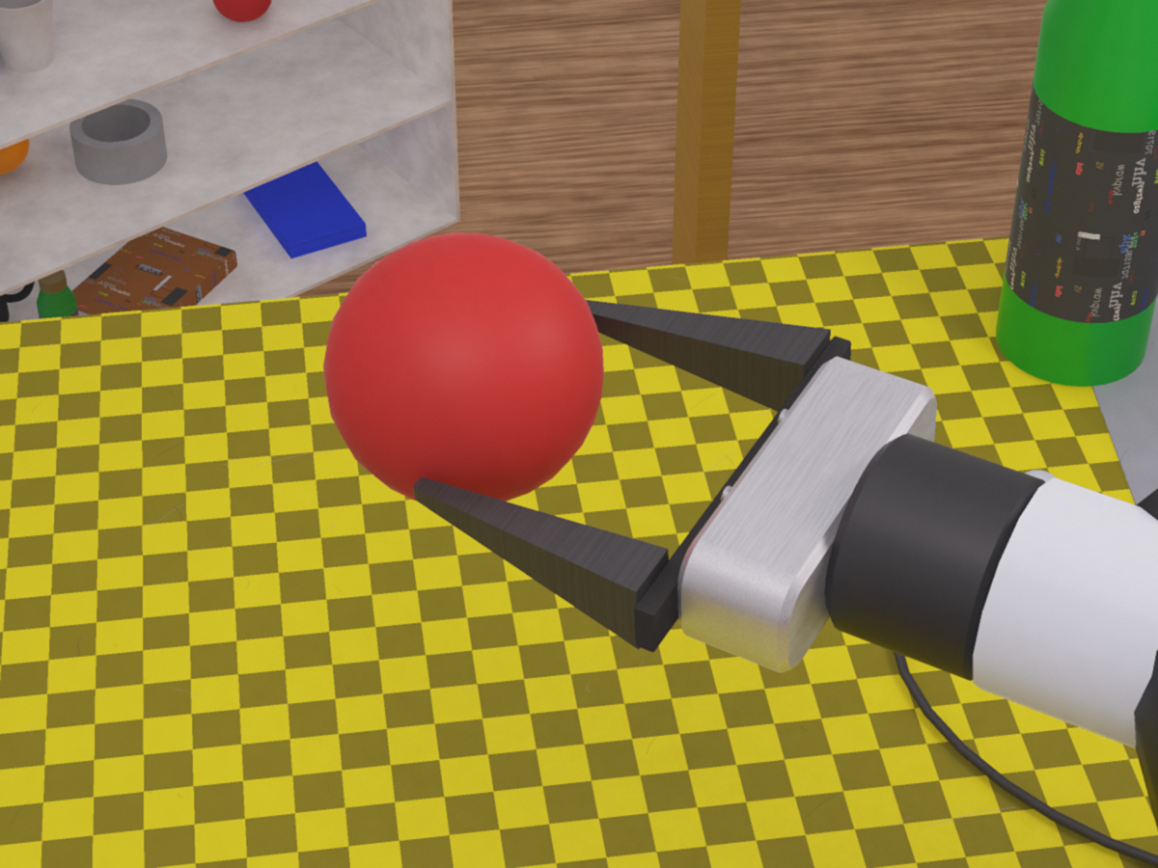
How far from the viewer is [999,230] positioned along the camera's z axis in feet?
9.289

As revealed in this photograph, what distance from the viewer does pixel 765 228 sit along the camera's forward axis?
9.301ft

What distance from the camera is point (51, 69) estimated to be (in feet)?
8.063

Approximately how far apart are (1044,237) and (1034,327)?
0.053 metres

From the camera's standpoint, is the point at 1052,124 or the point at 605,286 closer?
the point at 1052,124

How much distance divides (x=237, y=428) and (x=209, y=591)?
113 mm

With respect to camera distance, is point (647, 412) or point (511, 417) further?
point (647, 412)

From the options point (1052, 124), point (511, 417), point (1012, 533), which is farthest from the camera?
point (1052, 124)

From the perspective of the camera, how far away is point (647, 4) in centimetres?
323.8

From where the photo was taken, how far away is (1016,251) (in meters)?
1.144

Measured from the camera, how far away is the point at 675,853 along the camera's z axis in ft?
3.087

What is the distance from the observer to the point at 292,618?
3.416 feet

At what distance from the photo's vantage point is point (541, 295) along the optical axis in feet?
2.153

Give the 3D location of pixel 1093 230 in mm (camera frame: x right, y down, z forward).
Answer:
(243, -96, 1102)

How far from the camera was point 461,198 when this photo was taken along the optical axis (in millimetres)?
2882

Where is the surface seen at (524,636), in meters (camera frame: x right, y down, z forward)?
(-0.024, 0.089, 1.033)

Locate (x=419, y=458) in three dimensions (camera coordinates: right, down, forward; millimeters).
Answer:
(-45, 7, 652)

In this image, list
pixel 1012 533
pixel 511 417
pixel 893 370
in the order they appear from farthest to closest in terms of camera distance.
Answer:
pixel 893 370 → pixel 511 417 → pixel 1012 533

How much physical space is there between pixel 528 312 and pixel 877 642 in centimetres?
13.2

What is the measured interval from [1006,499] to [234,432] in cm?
60.5

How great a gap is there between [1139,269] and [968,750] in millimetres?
279

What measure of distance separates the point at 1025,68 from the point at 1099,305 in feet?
6.741
